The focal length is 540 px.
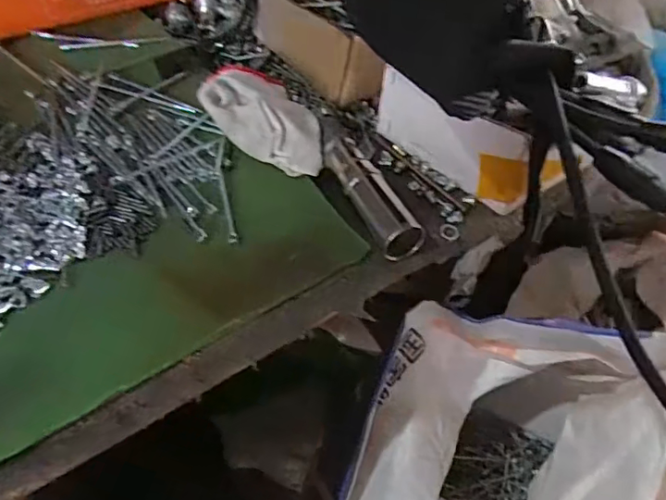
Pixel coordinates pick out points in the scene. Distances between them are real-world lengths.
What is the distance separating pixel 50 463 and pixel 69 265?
0.369 feet

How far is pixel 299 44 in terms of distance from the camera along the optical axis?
41.9 centimetres

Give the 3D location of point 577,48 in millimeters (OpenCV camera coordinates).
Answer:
(182, -150, 403)

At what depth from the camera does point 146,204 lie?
13.87 inches

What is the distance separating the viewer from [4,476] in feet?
0.819

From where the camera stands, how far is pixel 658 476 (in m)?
0.352

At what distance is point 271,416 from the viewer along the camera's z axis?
63.4cm

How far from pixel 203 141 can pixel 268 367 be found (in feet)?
1.045

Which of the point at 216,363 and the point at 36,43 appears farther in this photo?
the point at 36,43

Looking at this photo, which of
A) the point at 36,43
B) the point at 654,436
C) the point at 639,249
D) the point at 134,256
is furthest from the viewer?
the point at 639,249

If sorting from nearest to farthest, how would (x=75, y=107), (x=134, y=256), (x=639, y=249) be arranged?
1. (x=134, y=256)
2. (x=75, y=107)
3. (x=639, y=249)

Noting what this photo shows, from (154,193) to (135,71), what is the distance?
0.136 metres

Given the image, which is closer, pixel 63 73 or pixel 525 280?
pixel 63 73

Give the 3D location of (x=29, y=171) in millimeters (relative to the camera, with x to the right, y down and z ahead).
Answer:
(-202, -52, 359)

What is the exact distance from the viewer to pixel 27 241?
0.322 m

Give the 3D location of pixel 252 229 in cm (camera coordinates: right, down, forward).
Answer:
(-5.1, -1.3, 34.8)

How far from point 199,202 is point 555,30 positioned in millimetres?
288

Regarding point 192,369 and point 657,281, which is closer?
point 192,369

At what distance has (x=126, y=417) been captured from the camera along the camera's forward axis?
0.274 meters

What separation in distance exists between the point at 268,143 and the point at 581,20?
0.832ft

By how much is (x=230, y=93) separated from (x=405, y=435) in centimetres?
32.7

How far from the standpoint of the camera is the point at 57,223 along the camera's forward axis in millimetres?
333

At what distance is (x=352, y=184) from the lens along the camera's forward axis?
1.169 ft
